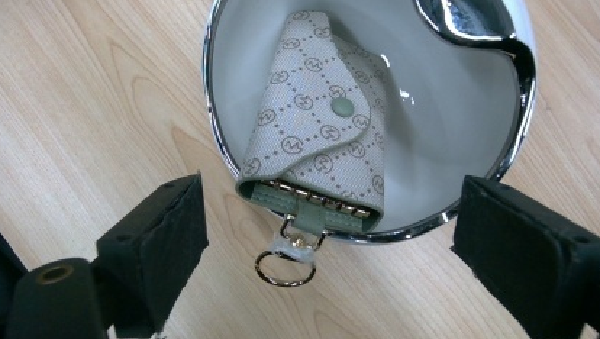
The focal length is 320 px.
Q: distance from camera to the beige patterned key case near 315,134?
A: Its depth is about 12.9 centimetres.
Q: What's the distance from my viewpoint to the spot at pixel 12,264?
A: Depth: 20.9 centimetres.
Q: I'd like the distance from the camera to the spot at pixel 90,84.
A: Around 21.0 centimetres.
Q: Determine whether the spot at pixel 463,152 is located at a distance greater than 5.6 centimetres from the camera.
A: yes
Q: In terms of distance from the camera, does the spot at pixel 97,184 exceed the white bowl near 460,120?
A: yes
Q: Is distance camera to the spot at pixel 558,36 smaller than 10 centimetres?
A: no
